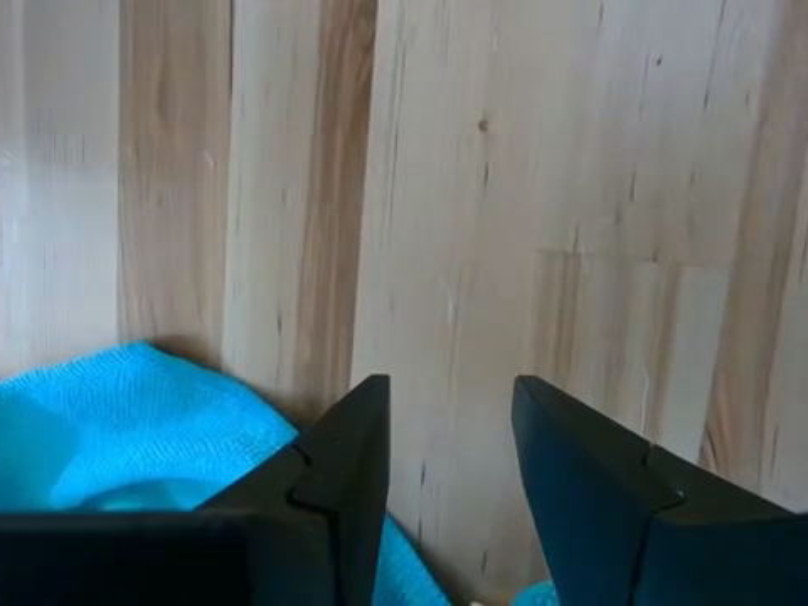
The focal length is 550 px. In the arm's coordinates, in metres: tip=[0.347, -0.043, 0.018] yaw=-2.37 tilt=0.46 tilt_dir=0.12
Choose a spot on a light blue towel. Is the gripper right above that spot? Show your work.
Light blue towel: at (122, 430)
Spot straight below the gripper: (495, 376)
Error right in the picture ≈ -0.120 m
Error up in the picture ≈ -0.024 m
Picture right, in the arm's axes = (cos(yaw), sin(yaw)) = (cos(-2.37), sin(-2.37)) = (-0.717, -0.697)
Picture up, in the arm's axes = (-sin(yaw), cos(yaw)) = (0.697, -0.717)
Move = error right × picture right + error up × picture up = -0.120 × (-0.717, -0.697) + (-0.024) × (0.697, -0.717) = (0.069, 0.101) m
New position = tip + move = (0.347, -0.043) + (0.069, 0.101) = (0.416, 0.058) m
Length of the move = √(0.069² + 0.101²) = 0.122 m
Lined up (within 0.02 m)? 0.122 ≥ 0.02, so no
